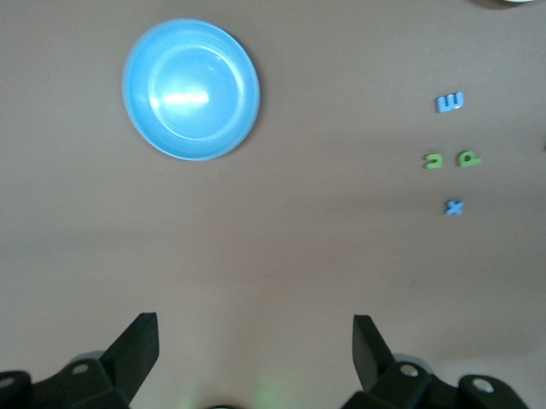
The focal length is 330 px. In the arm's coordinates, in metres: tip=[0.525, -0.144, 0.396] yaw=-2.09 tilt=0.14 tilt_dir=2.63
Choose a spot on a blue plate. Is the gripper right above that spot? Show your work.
Blue plate: at (192, 87)
Where the gripper would land: (269, 191)
Gap right in the image ~ -0.114 m
Gap up in the image ~ 0.167 m
Image right, in the arm's axes = (cos(yaw), sin(yaw)) = (cos(-2.09), sin(-2.09)) = (-0.496, -0.868)
Image up, in the arm's axes = (-sin(yaw), cos(yaw)) = (0.868, -0.496)
Move = gap right * image right + gap up * image up = -0.114 * (-0.496, -0.868) + 0.167 * (0.868, -0.496) = (0.202, 0.016) m
Target = tip + move = (0.525, -0.144) + (0.202, 0.016) = (0.727, -0.128) m
Distance to move = sqrt(0.202**2 + 0.016**2) = 0.203 m
Lined up (within 0.02 m)? 0.203 >= 0.02, so no
